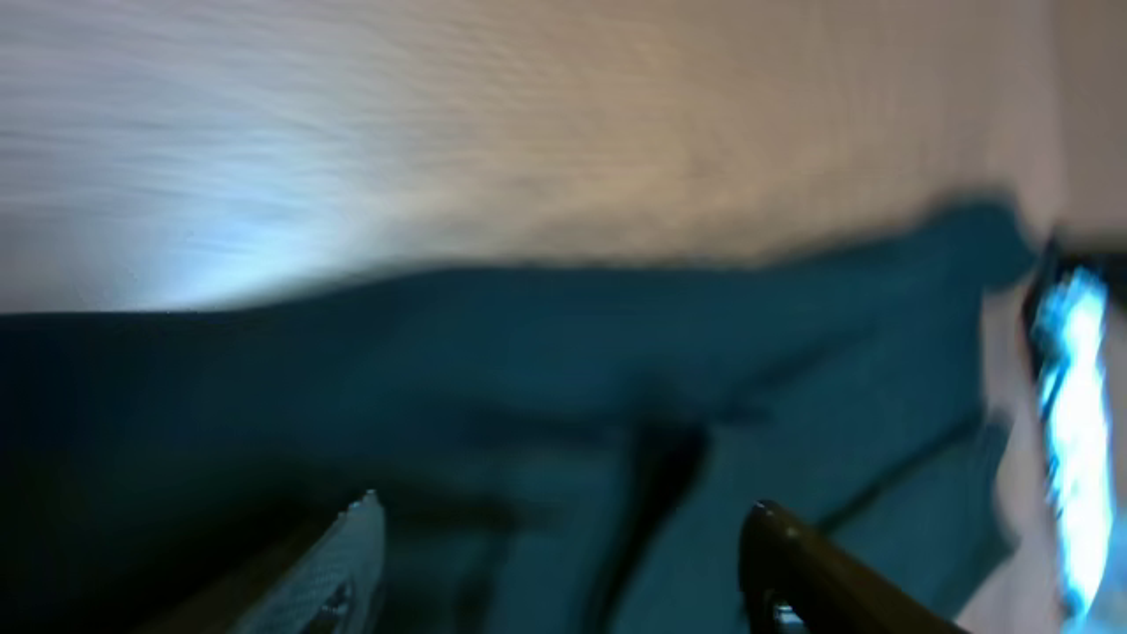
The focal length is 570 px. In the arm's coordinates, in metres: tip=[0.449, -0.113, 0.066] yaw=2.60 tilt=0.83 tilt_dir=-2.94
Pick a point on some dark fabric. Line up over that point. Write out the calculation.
Dark fabric: pixel (455, 388)
Where the gripper would land: (389, 458)
Error right in the image: about 0.019 m
Error up in the image: about 0.017 m
Image right, in the arm's axes = (cos(yaw), sin(yaw)) = (cos(2.60), sin(2.60)) = (-0.857, 0.516)
Image up, in the arm's axes = (-sin(yaw), cos(yaw)) = (-0.516, -0.857)
Move = error right * image right + error up * image up = 0.019 * (-0.857, 0.516) + 0.017 * (-0.516, -0.857) = (-0.025, -0.005) m
Target = tip + move = (0.449, -0.113) + (-0.025, -0.005) = (0.424, -0.118) m
Distance to move = sqrt((-0.025)^2 + (-0.005)^2) = 0.025 m
Lined up before the move (within 0.02 m)? 0.025 >= 0.02, so no
